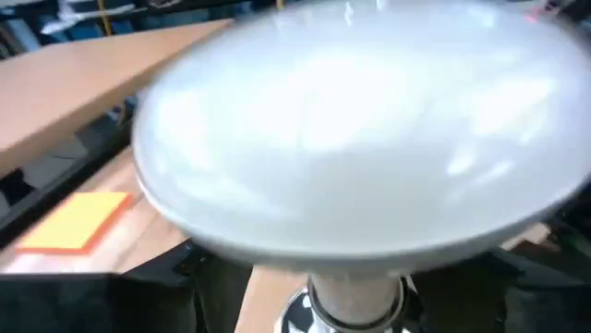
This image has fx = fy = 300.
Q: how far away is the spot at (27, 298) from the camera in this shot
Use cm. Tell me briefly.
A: The spot at (27, 298) is at a depth of 3.7 cm.
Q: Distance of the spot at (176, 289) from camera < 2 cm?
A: no
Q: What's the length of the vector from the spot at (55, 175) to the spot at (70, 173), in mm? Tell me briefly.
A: Between the spot at (55, 175) and the spot at (70, 173), the distance is 19 mm.
